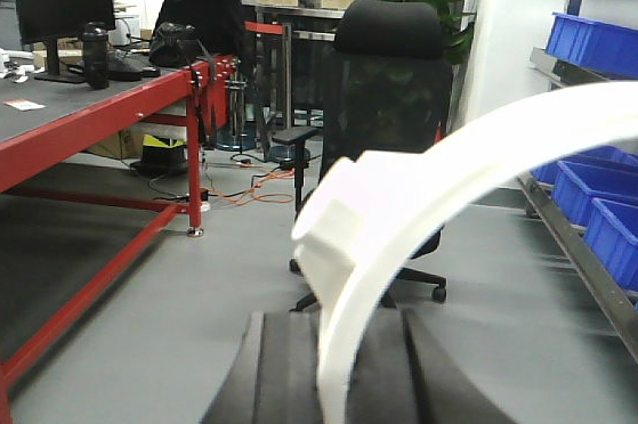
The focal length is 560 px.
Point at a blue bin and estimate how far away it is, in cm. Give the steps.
Location: (589, 43)
Opposite edges: (618, 73), (628, 28)
Span in the image = sqrt((628 - 618)^2 + (73 - 28)^2) = 46 px
True span ≈ 16.1 cm
Depth = focal length * true span / span in the image = 560 * 16.1 / 46 = 196.0 cm
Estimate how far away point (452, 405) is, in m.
0.08
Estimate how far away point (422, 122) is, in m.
2.10
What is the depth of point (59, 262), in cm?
231.5
